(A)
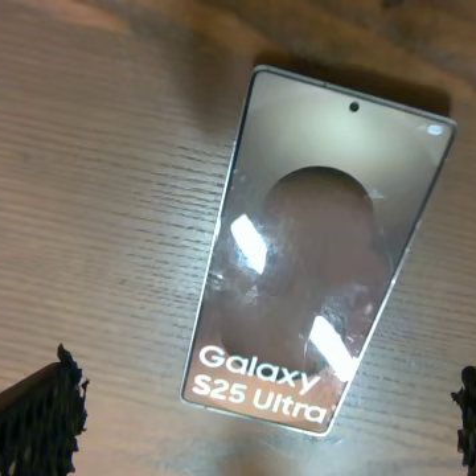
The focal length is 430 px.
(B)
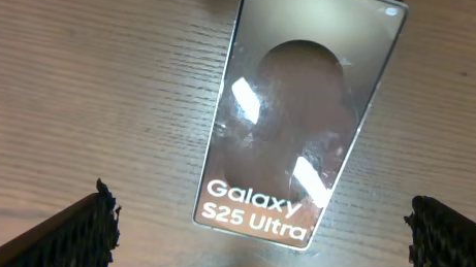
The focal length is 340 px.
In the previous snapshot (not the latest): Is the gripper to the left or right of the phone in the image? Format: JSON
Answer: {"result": "left"}
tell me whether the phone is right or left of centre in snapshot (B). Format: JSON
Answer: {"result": "right"}
